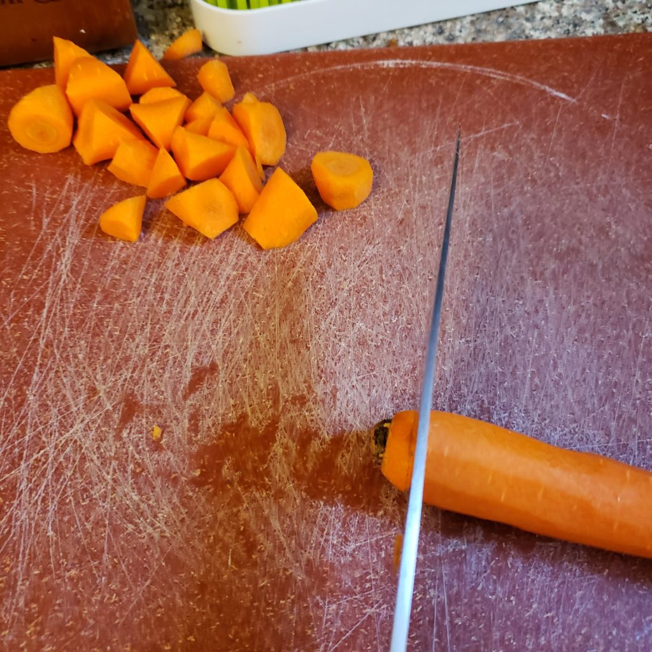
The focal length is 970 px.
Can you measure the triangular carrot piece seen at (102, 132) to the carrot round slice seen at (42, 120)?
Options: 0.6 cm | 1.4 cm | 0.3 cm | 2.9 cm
2.9 cm
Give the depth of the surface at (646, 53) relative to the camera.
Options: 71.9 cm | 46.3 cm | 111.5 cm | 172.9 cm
46.3 cm
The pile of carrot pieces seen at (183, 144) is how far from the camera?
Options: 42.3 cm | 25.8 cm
42.3 cm
